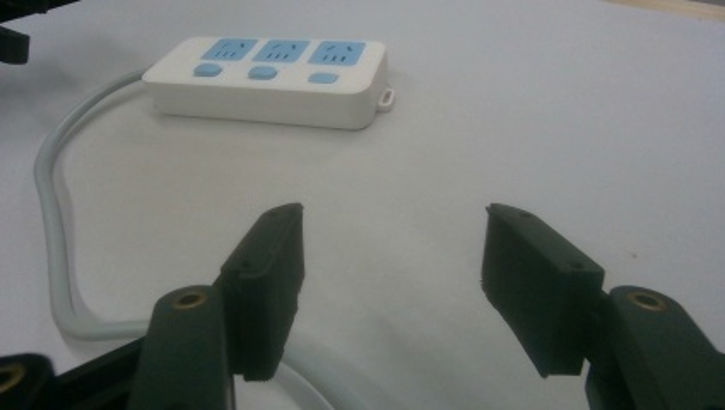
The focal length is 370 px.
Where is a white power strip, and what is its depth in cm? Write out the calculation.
Pixel: (271, 81)
Opposite edges: (144, 77), (387, 86)
Apparent span = sqrt((387 - 144)**2 + (86 - 77)**2) = 243 px
Real span ~ 17.0 cm
Distance = focal length * real span / apparent span = 370 * 17.0 / 243 = 25.9 cm
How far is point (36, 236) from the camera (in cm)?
20.3
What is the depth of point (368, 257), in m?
0.178
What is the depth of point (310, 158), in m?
0.230
